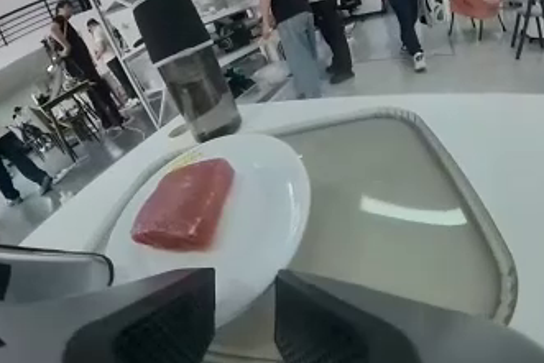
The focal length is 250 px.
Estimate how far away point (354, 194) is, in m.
0.190
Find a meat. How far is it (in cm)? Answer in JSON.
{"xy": [184, 207], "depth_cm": 14.2}
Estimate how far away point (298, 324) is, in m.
0.085
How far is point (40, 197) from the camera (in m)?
2.097
